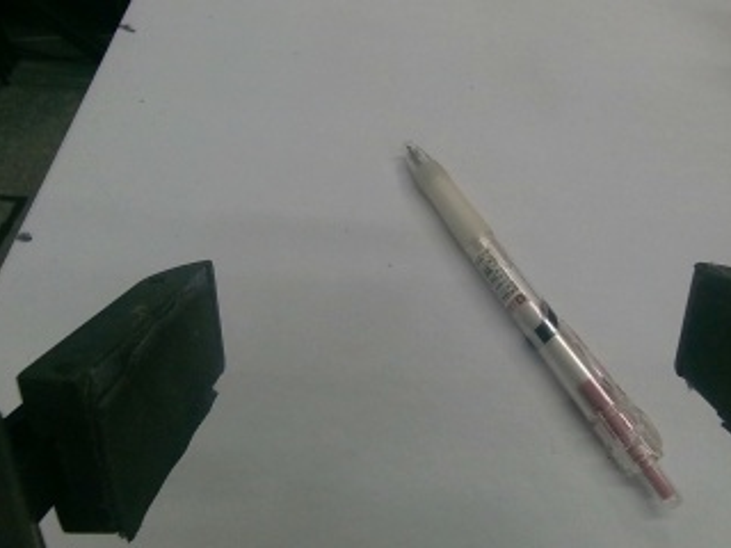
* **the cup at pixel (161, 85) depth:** no cup visible
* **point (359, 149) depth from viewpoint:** 208 mm
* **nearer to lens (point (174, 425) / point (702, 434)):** point (174, 425)
